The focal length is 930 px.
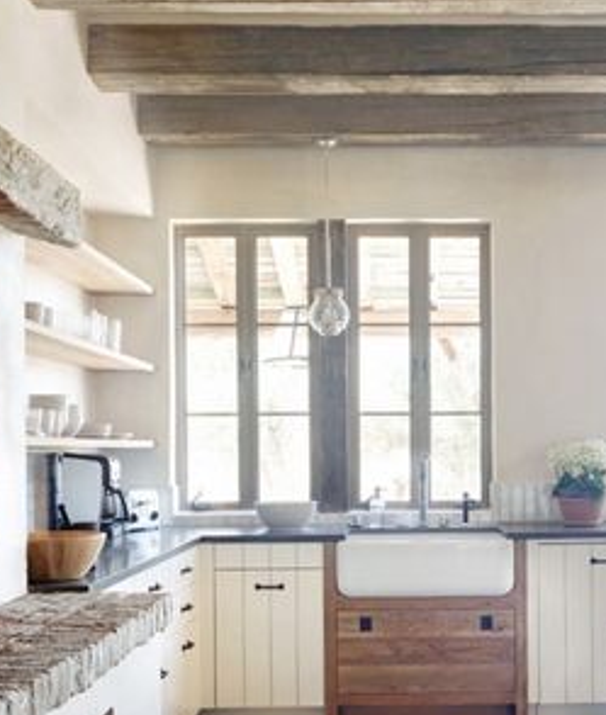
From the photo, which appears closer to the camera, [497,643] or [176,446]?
[497,643]

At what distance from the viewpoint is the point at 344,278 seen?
497 cm

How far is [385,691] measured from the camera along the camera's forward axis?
158 inches

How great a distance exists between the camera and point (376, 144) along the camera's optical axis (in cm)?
489

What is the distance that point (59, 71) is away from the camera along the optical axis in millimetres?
3639

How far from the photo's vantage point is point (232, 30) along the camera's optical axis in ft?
13.1

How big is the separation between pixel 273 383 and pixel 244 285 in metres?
0.53

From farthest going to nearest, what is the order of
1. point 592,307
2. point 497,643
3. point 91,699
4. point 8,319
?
point 592,307, point 497,643, point 8,319, point 91,699

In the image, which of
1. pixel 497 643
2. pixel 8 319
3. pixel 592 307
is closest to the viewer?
pixel 8 319

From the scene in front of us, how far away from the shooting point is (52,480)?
3.99 m

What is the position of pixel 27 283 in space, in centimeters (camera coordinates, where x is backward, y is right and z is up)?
(-422, -115, 30)

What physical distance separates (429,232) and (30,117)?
223cm

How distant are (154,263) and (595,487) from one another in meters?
2.49

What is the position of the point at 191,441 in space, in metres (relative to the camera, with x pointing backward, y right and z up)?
(-5.06, -0.58, -0.46)

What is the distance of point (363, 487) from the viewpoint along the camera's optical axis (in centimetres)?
489

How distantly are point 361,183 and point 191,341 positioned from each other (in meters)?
1.22

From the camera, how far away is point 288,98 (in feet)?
15.0

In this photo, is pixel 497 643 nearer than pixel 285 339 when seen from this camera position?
Yes

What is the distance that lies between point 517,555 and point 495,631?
1.16ft

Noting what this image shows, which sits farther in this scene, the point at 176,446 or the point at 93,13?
the point at 176,446

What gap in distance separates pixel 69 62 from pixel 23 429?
5.25 ft

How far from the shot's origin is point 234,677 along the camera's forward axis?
4.16m

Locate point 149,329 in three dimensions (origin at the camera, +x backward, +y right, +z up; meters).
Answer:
(-4.98, -0.77, 0.13)
